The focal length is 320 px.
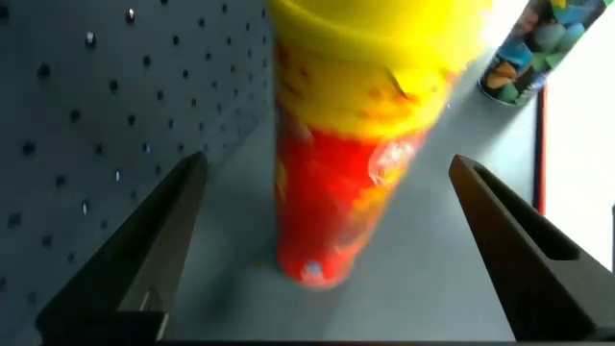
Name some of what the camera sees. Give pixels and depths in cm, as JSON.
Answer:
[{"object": "can", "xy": [356, 173], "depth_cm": 11.9}]

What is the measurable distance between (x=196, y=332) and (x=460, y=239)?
8.93 inches

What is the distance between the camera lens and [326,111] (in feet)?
0.320

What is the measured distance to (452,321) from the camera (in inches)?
9.24

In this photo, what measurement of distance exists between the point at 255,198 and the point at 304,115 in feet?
0.660

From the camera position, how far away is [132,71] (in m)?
0.190

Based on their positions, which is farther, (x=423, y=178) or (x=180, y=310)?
(x=423, y=178)

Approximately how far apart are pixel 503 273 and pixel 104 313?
4.06 inches

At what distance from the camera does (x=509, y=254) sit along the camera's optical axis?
3.51 inches

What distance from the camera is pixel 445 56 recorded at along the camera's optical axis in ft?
0.268

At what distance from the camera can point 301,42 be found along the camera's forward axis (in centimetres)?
8.3

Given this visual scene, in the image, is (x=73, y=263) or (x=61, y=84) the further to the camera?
(x=73, y=263)

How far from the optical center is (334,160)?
114 mm

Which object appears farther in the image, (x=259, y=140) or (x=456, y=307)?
(x=259, y=140)

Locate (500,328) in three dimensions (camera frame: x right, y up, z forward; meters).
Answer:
(0.144, -0.111, 0.233)

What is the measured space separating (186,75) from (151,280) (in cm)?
19.6

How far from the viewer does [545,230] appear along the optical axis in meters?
0.086

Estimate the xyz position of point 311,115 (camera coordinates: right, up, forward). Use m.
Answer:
(0.002, 0.020, 0.101)
